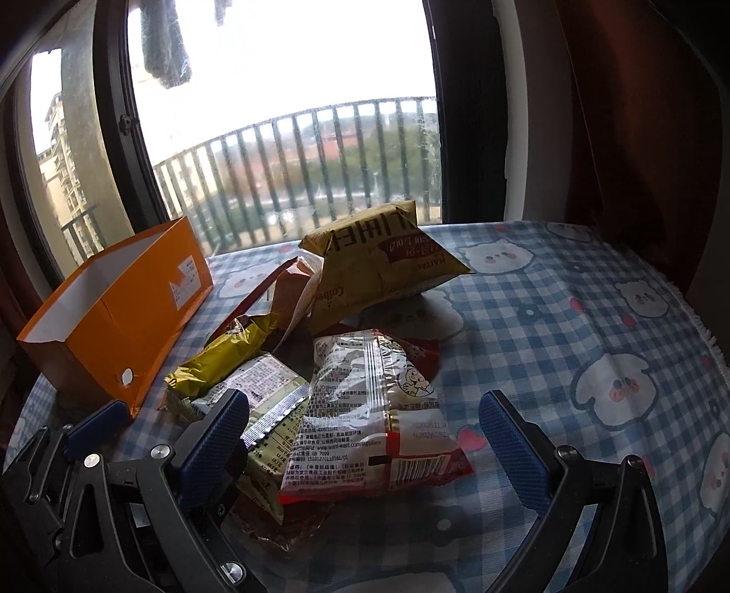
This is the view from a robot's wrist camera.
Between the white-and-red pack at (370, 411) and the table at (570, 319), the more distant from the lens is the table.
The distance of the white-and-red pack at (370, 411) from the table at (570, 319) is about 229 millimetres.
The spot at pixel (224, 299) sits 336 millimetres from the camera.
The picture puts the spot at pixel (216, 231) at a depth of 639 millimetres.
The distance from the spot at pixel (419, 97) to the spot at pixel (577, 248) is 409 millimetres.
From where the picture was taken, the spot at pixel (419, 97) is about 432 millimetres away.
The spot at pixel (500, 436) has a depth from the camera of 89 millimetres.
